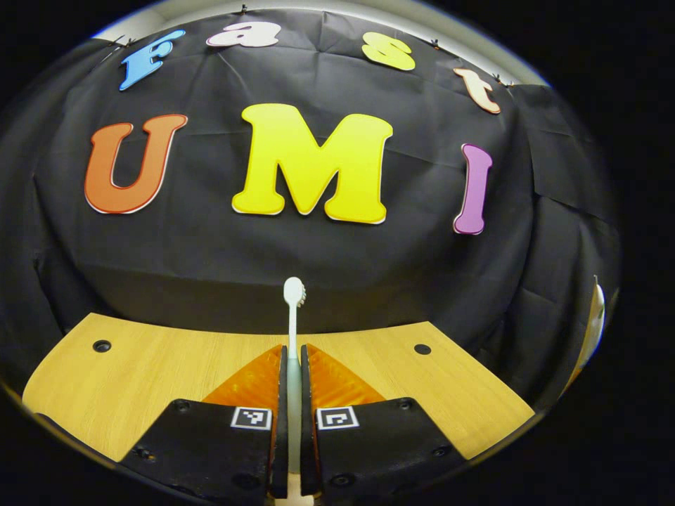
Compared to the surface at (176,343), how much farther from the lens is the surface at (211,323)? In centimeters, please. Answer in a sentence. Seen from the camera, the surface at (211,323) lies further off than the surface at (176,343) by about 7.1 centimeters.
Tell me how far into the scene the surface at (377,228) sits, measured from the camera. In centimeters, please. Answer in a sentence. The distance from the camera to the surface at (377,228) comes out to 50.1 centimeters.
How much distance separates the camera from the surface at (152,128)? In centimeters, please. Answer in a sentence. Measured from the camera, the surface at (152,128) is 29.4 centimeters away.
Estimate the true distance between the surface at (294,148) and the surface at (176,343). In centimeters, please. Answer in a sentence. The actual distance between the surface at (294,148) and the surface at (176,343) is close to 53.6 centimeters.
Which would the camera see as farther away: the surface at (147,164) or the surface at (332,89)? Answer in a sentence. Of the surface at (147,164) and the surface at (332,89), the camera is farther from the surface at (332,89).
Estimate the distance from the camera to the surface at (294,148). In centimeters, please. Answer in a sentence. Judging by eye, the surface at (294,148) is 41.4 centimeters from the camera.
